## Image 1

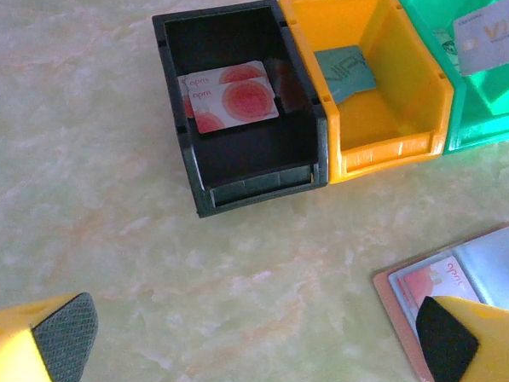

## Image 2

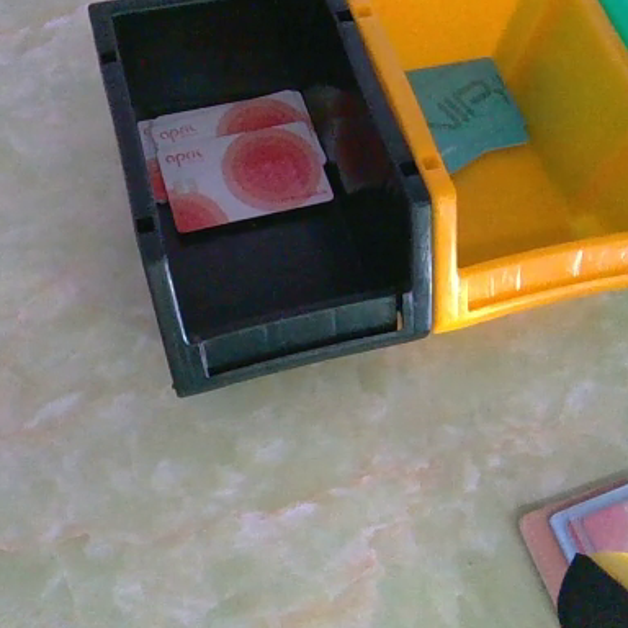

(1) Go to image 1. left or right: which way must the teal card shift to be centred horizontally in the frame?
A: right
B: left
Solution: B
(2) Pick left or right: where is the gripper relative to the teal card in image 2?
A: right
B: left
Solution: B
